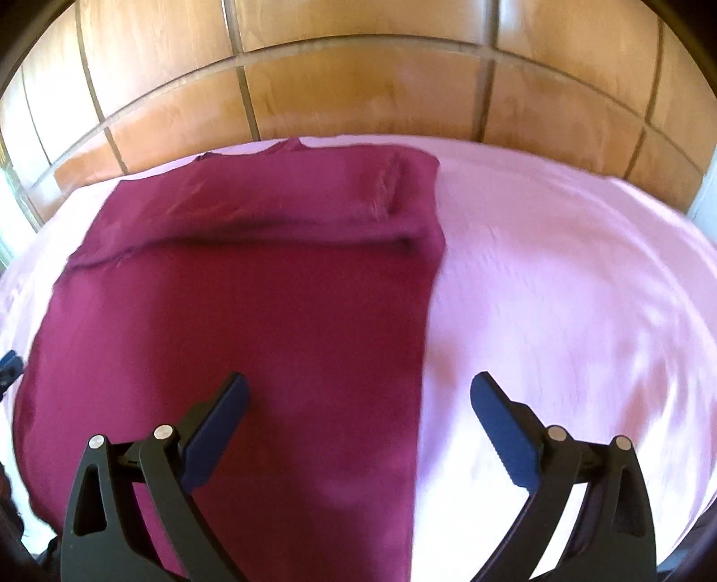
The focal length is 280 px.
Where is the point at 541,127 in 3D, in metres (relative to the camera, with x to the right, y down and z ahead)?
(0.317, -0.294, 0.325)

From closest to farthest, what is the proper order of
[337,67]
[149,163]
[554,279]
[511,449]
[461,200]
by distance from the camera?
[511,449] → [554,279] → [461,200] → [337,67] → [149,163]

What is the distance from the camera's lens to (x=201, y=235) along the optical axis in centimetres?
19.9

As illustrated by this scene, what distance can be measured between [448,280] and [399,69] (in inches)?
13.96

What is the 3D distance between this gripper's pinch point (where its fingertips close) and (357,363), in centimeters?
2.3

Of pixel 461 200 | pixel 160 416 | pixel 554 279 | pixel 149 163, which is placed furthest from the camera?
pixel 149 163

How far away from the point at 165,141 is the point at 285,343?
0.576 metres

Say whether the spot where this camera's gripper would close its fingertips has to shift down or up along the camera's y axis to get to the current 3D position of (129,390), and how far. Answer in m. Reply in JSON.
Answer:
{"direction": "down", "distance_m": 0.029}

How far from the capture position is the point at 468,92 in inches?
12.44

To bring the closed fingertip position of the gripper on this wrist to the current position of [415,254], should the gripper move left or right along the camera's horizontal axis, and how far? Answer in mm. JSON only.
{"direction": "right", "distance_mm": 41}

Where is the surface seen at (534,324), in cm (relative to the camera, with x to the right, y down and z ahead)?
(12.0, 1.8, 15.8)

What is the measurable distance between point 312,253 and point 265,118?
373 mm

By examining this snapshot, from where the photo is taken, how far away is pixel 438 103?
34.5 centimetres

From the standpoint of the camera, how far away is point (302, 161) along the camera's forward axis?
0.225 meters

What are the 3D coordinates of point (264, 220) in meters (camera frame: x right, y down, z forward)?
(-0.070, -0.059, 0.195)

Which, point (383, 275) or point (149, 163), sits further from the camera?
point (149, 163)

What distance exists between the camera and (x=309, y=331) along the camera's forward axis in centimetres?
16.2

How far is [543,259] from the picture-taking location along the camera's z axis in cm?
18.5

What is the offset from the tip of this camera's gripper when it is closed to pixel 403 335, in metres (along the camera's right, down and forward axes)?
(0.027, -0.014, 0.033)

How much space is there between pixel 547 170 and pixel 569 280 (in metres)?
0.251

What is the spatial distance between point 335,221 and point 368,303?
6.6cm

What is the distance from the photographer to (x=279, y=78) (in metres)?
0.328

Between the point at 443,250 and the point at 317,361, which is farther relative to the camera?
the point at 443,250

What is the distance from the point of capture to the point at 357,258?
0.193 metres

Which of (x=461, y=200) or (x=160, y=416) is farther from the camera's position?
(x=461, y=200)

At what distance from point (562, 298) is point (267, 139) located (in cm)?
50.7

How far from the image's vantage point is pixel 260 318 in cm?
16.6
